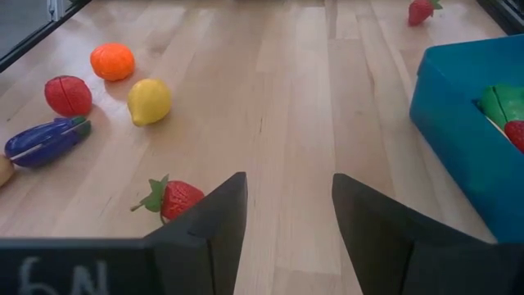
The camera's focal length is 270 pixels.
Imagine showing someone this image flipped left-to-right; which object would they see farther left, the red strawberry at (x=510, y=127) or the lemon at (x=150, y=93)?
The red strawberry.

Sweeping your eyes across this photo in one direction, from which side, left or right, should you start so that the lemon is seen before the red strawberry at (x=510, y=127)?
Left.

